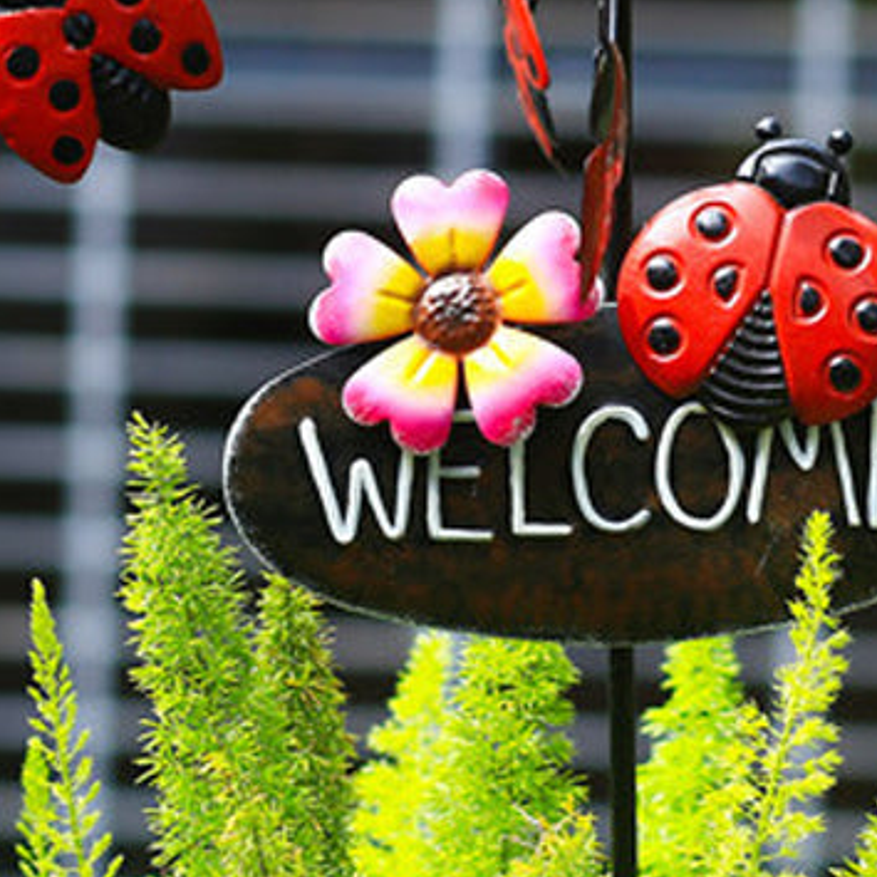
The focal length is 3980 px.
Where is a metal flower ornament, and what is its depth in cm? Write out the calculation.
Position in the image: (454, 313)
Edge pixels: (357, 422), (548, 211)
Span in the image = sqrt((548 - 357)^2 + (422 - 211)^2) = 285 px
True span: about 10.2 cm
Distance from the camera = focal length * true span / span in the image = 3980 * 10.2 / 285 = 142.4 cm
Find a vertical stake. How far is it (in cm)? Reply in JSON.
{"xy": [628, 655], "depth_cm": 144.3}
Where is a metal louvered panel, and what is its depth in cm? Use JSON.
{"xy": [315, 115], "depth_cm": 440.2}
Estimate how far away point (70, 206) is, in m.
4.505
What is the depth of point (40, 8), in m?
1.463
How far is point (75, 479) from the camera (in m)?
4.395
